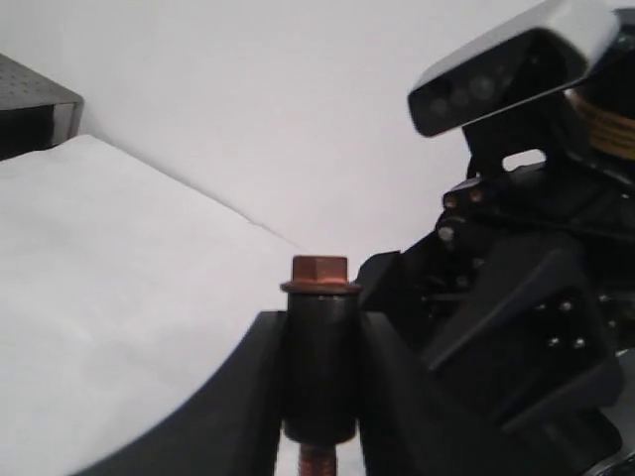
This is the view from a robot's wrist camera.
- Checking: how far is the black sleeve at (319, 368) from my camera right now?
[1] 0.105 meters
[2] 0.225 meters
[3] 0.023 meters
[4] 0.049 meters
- 1
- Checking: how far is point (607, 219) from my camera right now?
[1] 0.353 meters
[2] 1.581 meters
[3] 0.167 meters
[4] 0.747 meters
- 3
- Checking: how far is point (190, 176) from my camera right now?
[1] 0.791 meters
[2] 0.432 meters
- 1
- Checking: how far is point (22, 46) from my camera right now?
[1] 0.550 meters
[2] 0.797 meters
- 2
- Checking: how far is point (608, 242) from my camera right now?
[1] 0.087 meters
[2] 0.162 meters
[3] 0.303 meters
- 2
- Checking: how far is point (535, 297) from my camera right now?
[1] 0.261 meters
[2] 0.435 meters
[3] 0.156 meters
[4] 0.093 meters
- 3
